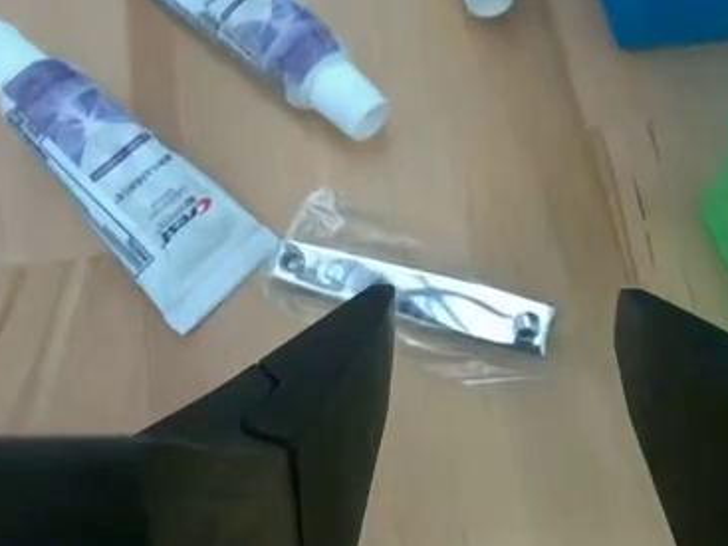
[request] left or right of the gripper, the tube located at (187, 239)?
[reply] left
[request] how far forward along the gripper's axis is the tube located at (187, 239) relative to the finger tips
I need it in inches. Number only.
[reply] 3
